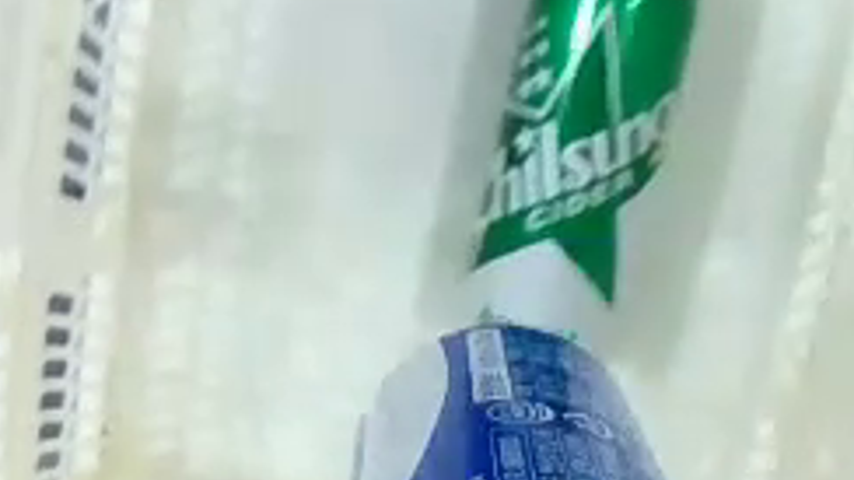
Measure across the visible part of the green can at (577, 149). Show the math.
Actual span ≈ 5.0 cm
Endpoints: (501, 131), (661, 169)
Apparent span = √((661 - 501)² + (169 - 131)²) = 164 px
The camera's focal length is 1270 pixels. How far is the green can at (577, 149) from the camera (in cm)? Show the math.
Distance = focal length × actual span / apparent span = 1270 × 5.0 / 164 = 38.7 cm
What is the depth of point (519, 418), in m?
0.17
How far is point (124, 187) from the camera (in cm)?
42.9
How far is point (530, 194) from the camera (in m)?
0.38
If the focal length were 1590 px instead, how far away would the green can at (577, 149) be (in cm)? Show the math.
Distance = focal length × actual span / apparent span = 1590 × 5.0 / 164 = 48.5 cm
